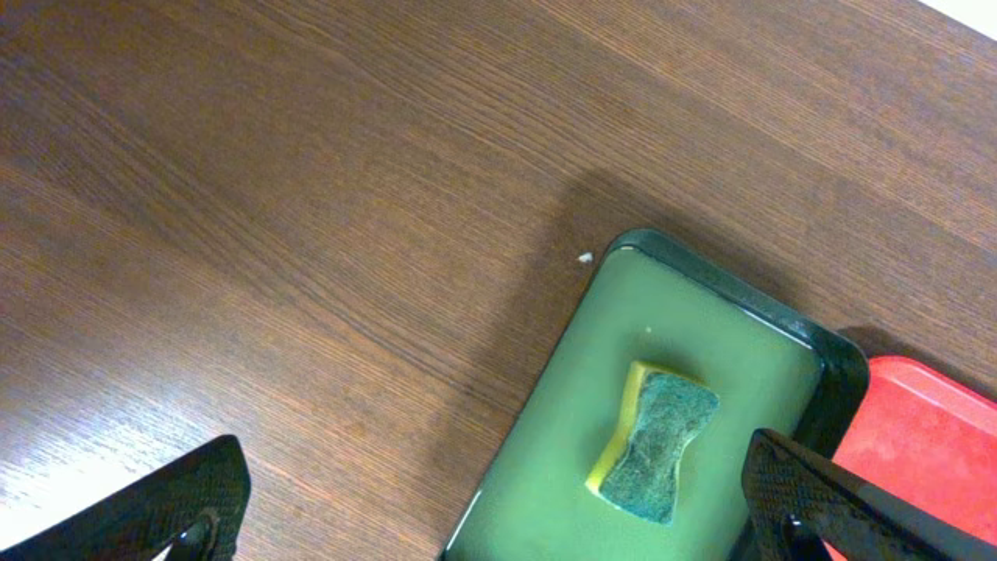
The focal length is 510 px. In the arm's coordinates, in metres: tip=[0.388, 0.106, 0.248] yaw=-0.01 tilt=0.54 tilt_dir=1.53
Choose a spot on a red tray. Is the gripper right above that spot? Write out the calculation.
Red tray: pixel (919, 444)
Spot straight below the gripper: (489, 360)
Gap right in the picture ~ 0.305 m
Gap up in the picture ~ -0.056 m
Picture right, in the arm's axes = (cos(yaw), sin(yaw)) = (cos(-0.01), sin(-0.01)) = (1.000, -0.010)
Picture up, in the arm's axes = (-sin(yaw), cos(yaw)) = (0.010, 1.000)
Move = gap right * picture right + gap up * picture up = 0.305 * (1.000, -0.010) + (-0.056) * (0.010, 1.000) = (0.304, -0.059) m
New position = tip + move = (0.388, 0.106) + (0.304, -0.059) = (0.692, 0.047) m
Distance to move = sqrt(0.304**2 + (-0.059)**2) = 0.310 m
Lined up (within 0.02 m)? 0.310 >= 0.02, so no
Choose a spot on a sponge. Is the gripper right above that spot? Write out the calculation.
Sponge: pixel (670, 405)
Spot straight below the gripper: (489, 360)
Gap right in the picture ~ 0.116 m
Gap up in the picture ~ -0.025 m
Picture right, in the arm's axes = (cos(yaw), sin(yaw)) = (cos(-0.01), sin(-0.01)) = (1.000, -0.010)
Picture up, in the arm's axes = (-sin(yaw), cos(yaw)) = (0.010, 1.000)
Move = gap right * picture right + gap up * picture up = 0.116 * (1.000, -0.010) + (-0.025) * (0.010, 1.000) = (0.116, -0.026) m
New position = tip + move = (0.388, 0.106) + (0.116, -0.026) = (0.504, 0.080) m
Distance to move = sqrt(0.116**2 + (-0.026)**2) = 0.119 m
Lined up (within 0.02 m)? 0.119 >= 0.02, so no
